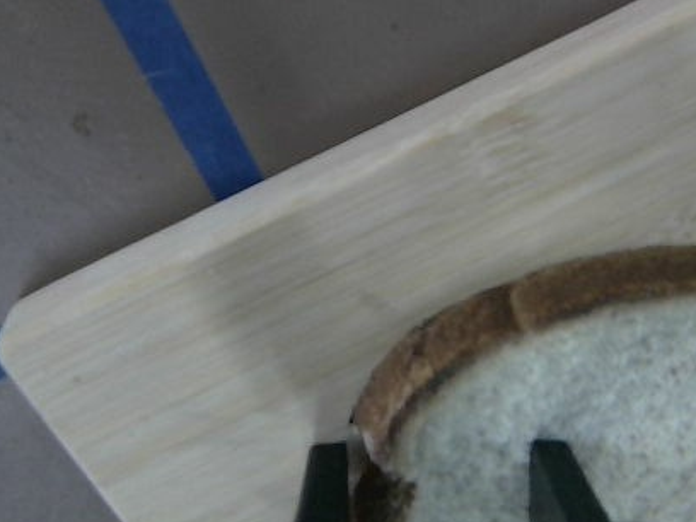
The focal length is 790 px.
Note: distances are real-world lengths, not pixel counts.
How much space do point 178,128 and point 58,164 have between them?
0.072 feet

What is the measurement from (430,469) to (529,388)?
0.93 inches

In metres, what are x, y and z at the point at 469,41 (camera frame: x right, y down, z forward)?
(0.022, -0.040, 0.142)

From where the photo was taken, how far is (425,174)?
13.7cm

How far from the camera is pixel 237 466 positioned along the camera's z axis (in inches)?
6.15

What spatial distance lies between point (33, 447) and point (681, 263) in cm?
13.2

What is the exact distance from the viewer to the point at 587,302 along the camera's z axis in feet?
0.449

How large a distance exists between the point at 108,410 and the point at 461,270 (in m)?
0.069

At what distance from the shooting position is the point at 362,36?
0.457 ft

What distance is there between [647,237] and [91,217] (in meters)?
0.104

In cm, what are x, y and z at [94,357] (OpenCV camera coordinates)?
(-4.5, 1.7, 14.3)

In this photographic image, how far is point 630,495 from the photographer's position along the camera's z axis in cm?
15.5

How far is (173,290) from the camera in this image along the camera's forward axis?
0.459ft

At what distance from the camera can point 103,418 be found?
148 mm

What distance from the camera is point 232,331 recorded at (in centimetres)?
14.4

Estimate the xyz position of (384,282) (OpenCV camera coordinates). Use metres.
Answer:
(0.007, 0.004, 0.144)

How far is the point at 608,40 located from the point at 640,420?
2.77 inches

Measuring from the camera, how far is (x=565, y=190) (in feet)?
0.463
